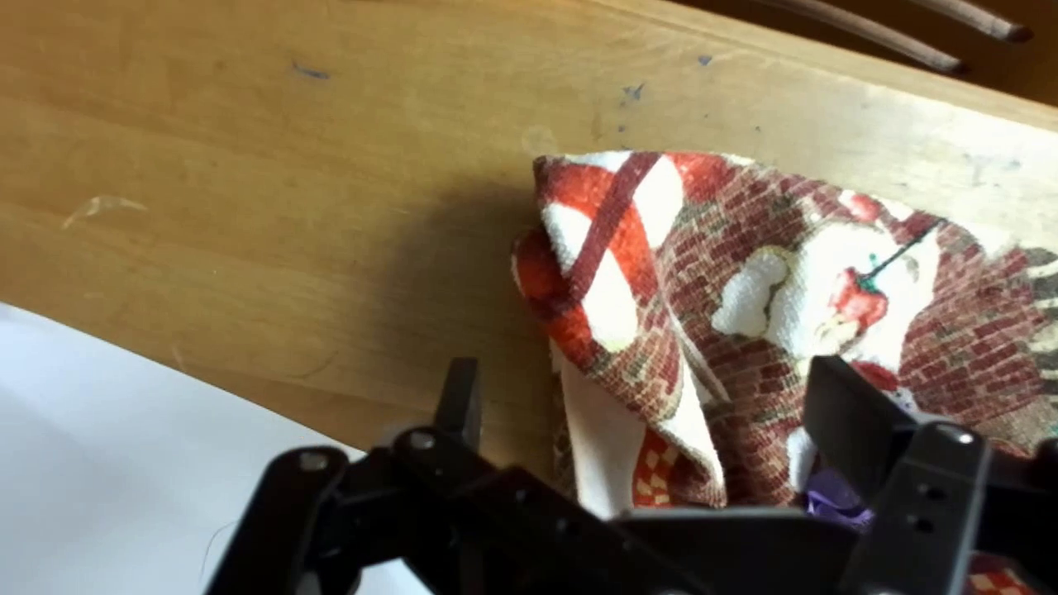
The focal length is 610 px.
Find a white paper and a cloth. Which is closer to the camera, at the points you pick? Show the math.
White paper: at (137, 449), depth ≈ 25.9 cm
Cloth: at (711, 267), depth ≈ 23.3 cm
Compare the depths: 23.3 < 25.9
Answer: cloth
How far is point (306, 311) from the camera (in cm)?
25.2
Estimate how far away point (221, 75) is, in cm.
23.4
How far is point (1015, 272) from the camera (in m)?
0.247
